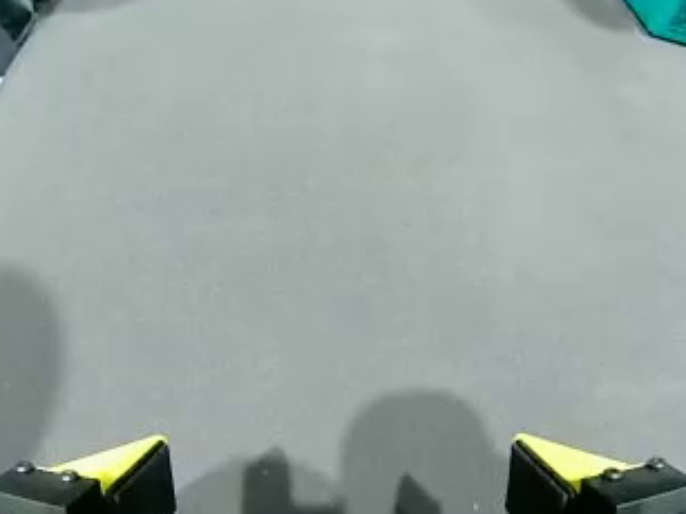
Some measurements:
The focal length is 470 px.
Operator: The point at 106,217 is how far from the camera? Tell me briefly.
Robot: Looking through the camera, the point at 106,217 is about 0.260 m away.
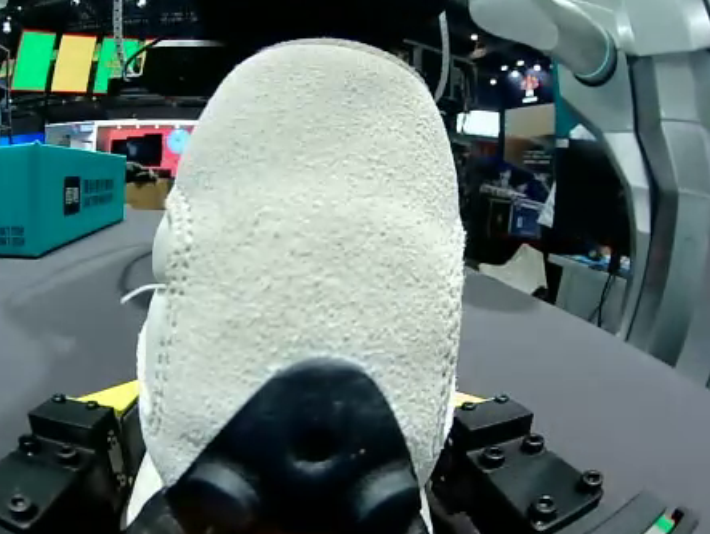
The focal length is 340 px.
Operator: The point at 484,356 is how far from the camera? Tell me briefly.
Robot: Looking through the camera, the point at 484,356 is about 0.223 m away.
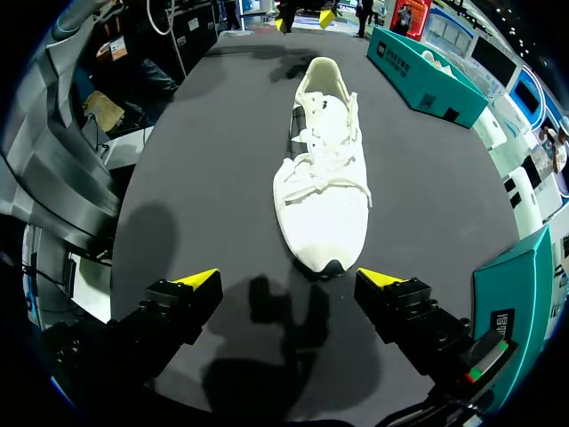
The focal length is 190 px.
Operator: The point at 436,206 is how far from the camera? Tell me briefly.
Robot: Looking through the camera, the point at 436,206 is about 0.247 m away.
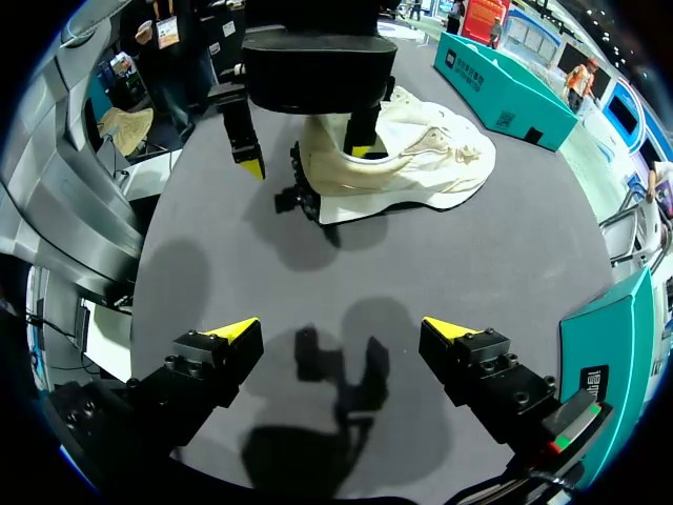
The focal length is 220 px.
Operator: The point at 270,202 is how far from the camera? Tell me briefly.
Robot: Looking through the camera, the point at 270,202 is about 0.268 m away.
